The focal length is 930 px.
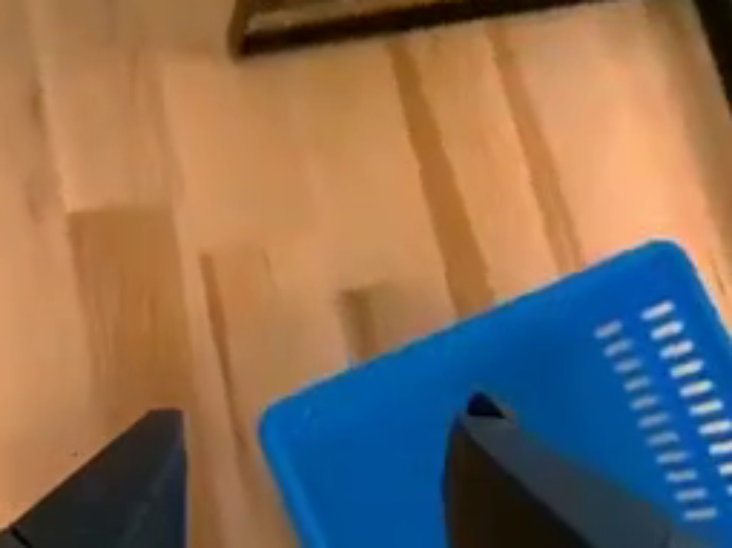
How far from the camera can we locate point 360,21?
0.373 meters

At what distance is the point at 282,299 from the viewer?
1.106 feet

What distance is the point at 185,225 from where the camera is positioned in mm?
333

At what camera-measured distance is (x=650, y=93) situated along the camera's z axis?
0.404 m

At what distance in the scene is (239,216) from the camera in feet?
1.116

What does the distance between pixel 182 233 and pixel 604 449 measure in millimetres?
173

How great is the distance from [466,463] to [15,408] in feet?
0.790

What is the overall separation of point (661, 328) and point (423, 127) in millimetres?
115

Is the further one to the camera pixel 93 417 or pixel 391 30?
pixel 391 30

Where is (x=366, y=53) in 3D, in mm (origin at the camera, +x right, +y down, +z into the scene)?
(-1, -87, 371)

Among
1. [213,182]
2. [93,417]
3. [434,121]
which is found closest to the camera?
[93,417]

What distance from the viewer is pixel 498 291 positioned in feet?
1.191

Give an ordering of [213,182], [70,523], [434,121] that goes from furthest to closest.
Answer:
1. [434,121]
2. [213,182]
3. [70,523]

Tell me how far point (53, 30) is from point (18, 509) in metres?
0.174

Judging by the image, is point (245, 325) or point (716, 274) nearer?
point (245, 325)

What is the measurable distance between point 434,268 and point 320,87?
82 mm

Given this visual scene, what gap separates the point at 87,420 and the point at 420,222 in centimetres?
14.4

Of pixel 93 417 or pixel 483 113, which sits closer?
pixel 93 417

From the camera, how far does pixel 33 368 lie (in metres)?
0.305

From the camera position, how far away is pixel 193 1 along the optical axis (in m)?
0.355

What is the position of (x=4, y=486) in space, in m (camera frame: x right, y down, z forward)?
(-0.120, 0.070, 0.294)

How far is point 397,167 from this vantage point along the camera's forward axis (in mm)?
363

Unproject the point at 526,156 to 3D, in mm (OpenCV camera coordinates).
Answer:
(62, -46, 380)
